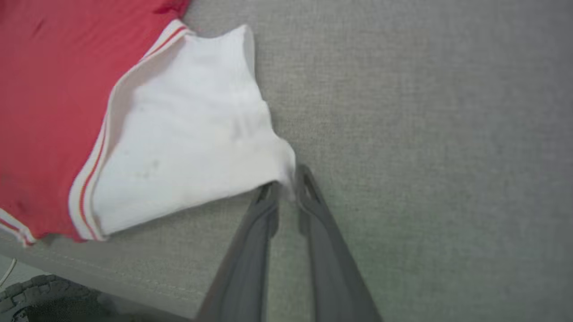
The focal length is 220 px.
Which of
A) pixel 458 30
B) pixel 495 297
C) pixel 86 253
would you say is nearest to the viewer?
pixel 495 297

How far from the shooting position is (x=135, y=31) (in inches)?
6.66

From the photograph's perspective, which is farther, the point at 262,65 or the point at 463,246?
the point at 262,65

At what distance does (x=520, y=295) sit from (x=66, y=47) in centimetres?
36.6

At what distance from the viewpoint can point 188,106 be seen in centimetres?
14.9

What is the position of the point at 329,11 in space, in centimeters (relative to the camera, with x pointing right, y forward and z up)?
(3.0, 14.6, 10.0)

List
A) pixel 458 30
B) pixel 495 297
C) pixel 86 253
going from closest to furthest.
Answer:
1. pixel 495 297
2. pixel 458 30
3. pixel 86 253

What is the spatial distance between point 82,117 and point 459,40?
269mm

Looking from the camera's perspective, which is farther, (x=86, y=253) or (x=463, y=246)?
(x=86, y=253)

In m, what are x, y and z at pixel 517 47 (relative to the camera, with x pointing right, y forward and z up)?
(0.138, 0.121, 0.066)

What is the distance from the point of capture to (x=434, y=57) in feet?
0.419

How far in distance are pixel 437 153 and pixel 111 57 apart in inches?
9.59

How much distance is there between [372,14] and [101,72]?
0.681ft

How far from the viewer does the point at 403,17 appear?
136 millimetres

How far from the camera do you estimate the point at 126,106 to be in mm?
156

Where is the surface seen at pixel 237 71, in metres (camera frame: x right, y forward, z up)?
(-0.029, 0.135, 0.054)

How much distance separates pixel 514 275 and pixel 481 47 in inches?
5.08

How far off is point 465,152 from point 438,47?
65 millimetres

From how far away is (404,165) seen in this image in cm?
12.3

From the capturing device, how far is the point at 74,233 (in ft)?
0.499

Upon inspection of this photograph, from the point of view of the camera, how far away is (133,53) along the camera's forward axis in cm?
16.7

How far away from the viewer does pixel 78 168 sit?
156 mm

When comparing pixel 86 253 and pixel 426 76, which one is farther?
pixel 86 253
